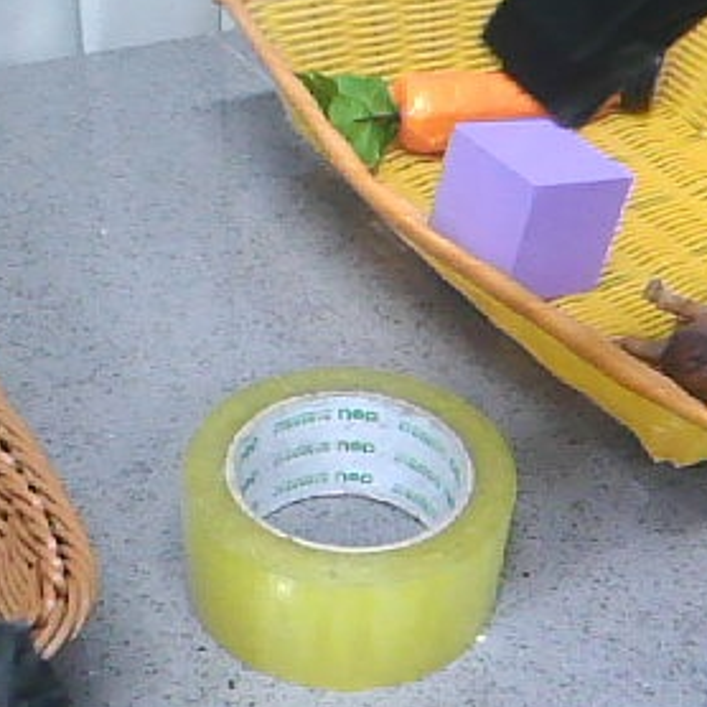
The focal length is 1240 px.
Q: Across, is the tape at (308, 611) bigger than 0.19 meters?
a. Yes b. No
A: b
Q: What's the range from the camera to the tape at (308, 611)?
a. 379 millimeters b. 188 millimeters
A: a
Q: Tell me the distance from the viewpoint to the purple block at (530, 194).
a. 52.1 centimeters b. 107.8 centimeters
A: a
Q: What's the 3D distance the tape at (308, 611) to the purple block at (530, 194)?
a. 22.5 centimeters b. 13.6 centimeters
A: a
